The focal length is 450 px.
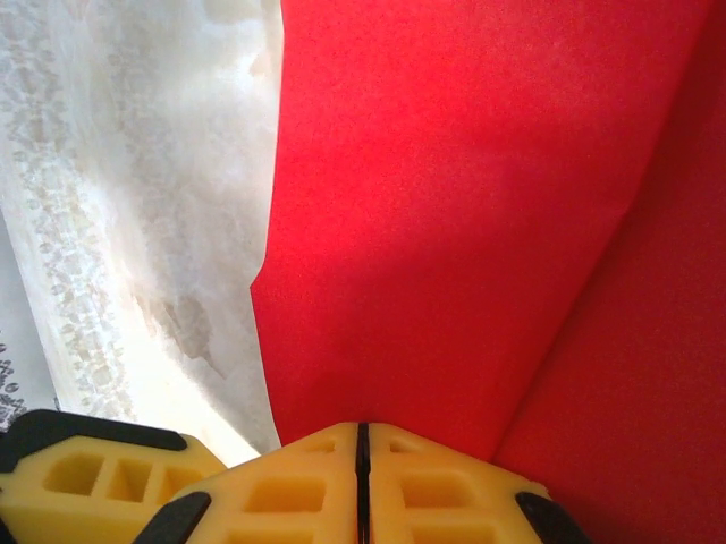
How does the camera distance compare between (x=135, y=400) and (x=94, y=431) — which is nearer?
(x=94, y=431)

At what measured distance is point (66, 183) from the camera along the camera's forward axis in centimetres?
24.4

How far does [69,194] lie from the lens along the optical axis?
0.244 metres

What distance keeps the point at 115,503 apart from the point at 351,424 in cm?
5.8

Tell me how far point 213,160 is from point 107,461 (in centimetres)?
7.8

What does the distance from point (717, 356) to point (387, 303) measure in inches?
1.77

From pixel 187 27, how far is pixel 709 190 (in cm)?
11.3

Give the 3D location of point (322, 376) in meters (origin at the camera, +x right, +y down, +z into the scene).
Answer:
(-0.008, 0.021, 0.092)

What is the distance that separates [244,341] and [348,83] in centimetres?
8.3

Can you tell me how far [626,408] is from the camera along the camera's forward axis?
5.3cm

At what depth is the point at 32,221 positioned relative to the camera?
36.8 cm

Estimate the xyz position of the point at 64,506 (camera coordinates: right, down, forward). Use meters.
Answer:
(-0.063, 0.049, 0.094)

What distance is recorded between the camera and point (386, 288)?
0.076 metres

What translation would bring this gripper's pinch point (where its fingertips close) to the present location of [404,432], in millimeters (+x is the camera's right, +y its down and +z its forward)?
(7, -6, -11)

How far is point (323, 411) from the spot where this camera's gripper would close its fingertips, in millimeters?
11

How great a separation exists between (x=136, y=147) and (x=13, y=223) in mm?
428

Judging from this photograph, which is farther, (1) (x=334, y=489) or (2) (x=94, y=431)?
(2) (x=94, y=431)

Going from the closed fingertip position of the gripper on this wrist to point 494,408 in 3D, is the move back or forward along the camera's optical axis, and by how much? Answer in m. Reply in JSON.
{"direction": "back", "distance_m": 0.024}

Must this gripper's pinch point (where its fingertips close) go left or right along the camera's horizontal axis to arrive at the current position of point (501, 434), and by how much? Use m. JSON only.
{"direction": "right", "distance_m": 0.021}

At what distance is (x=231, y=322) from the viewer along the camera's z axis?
0.132 meters

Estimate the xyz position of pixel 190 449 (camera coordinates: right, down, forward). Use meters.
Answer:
(-0.046, 0.046, 0.117)

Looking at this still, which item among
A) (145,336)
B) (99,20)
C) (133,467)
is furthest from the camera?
(145,336)

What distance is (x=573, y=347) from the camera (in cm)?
5.8

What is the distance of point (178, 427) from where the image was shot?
8.00 inches

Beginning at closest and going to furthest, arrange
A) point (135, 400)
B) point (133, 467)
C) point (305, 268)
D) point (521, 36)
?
1. point (521, 36)
2. point (305, 268)
3. point (133, 467)
4. point (135, 400)

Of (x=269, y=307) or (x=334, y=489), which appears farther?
(x=269, y=307)

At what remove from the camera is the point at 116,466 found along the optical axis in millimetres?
105
